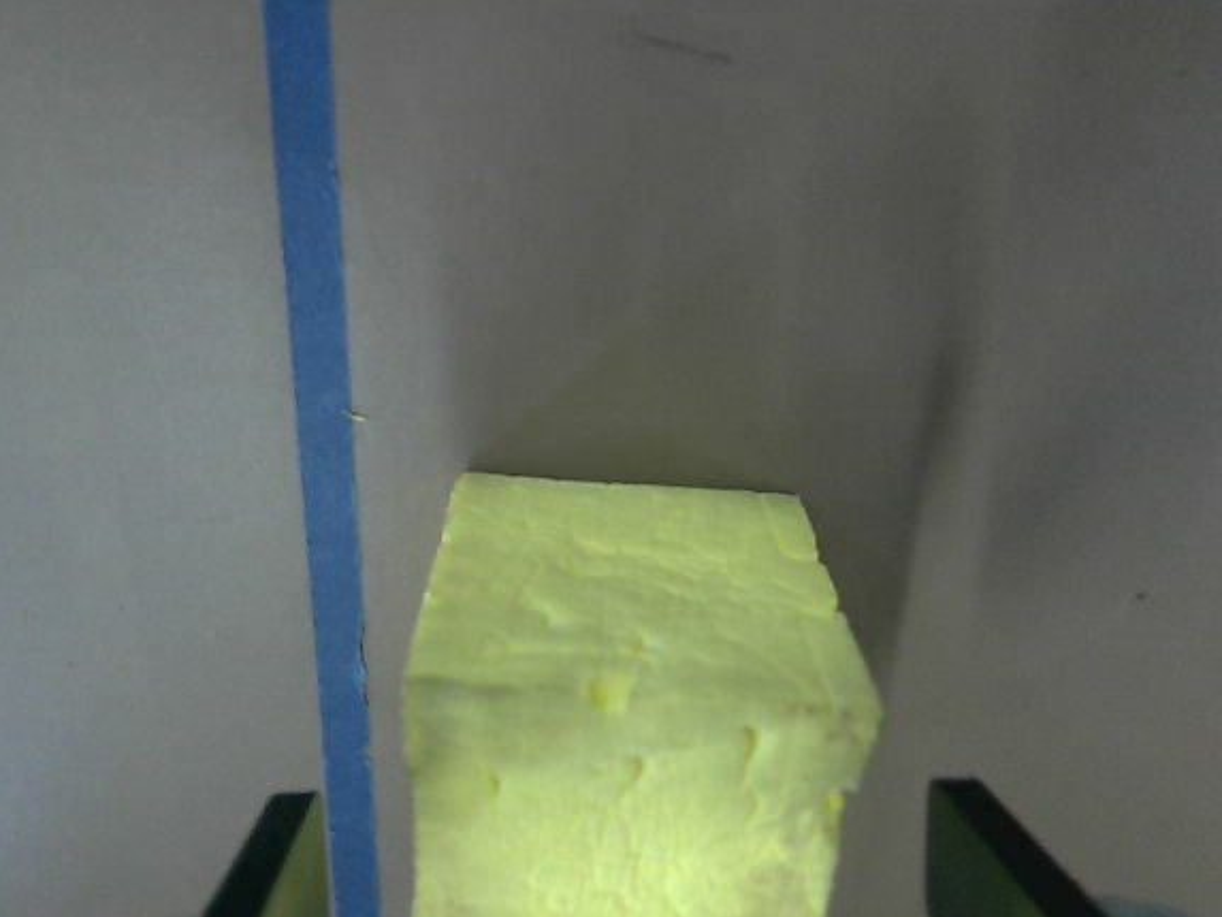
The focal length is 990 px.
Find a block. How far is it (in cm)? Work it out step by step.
Location: (634, 736)
Endpoints: (404, 712), (881, 712)
Size in the image = 881 − 404 = 477 px
True size ≈ 6.1 cm
Distance from the camera = focal length × true size / size in the image = 990 × 6.1 / 477 = 12.7 cm
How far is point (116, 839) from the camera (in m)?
0.21
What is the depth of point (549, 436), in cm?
17.4
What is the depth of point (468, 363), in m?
0.17
